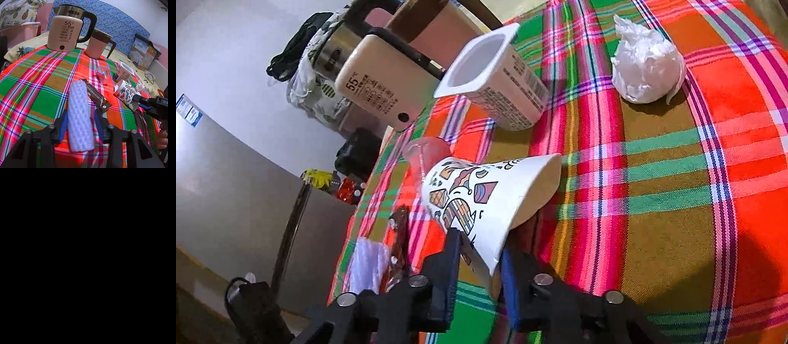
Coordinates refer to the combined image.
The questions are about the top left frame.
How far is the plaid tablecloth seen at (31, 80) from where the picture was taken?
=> 14.2 centimeters
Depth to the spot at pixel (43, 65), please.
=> 19.1 centimeters
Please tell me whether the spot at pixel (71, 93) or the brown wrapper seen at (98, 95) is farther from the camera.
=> the brown wrapper seen at (98, 95)
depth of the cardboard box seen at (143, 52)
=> 95.9 centimeters
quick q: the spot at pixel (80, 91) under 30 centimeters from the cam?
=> yes
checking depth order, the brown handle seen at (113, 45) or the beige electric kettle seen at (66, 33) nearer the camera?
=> the beige electric kettle
